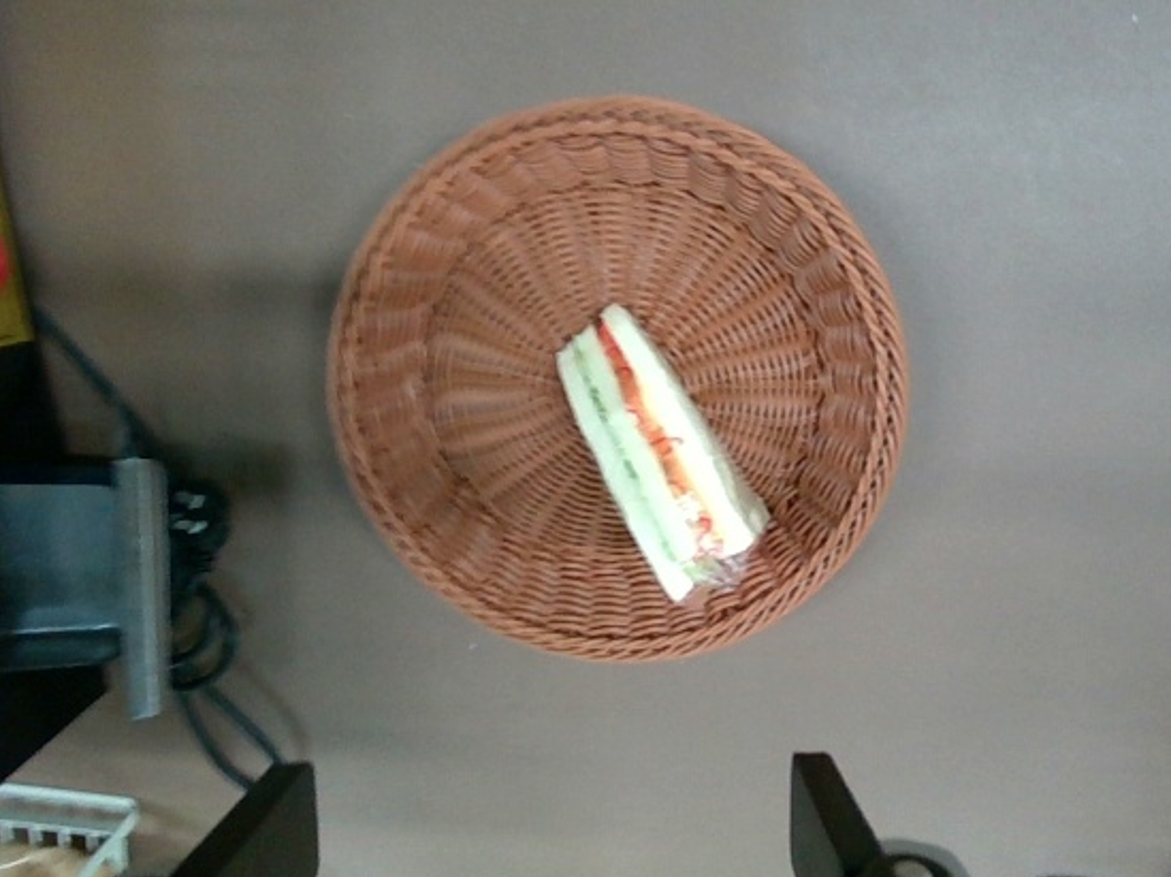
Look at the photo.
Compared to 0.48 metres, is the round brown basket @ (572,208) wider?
no
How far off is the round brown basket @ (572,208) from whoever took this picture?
42.9 centimetres
